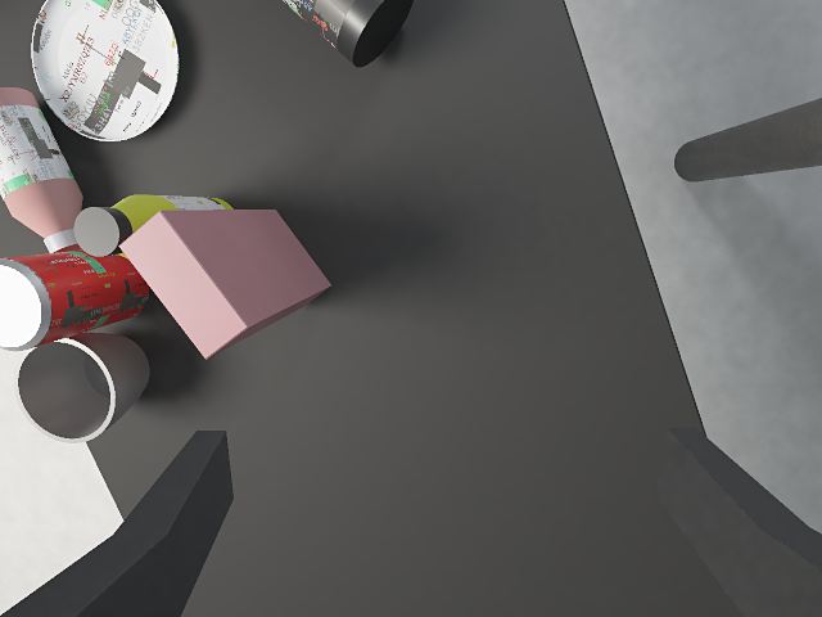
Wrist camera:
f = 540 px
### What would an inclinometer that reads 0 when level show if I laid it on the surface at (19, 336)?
0°.

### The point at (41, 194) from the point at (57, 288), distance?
4 inches.

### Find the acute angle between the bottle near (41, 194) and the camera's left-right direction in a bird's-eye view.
67°.

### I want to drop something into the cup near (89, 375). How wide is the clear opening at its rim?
3 inches.

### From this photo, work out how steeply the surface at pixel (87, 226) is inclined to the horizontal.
0°.

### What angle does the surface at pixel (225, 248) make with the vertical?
0°.

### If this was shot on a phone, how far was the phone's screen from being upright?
77°.

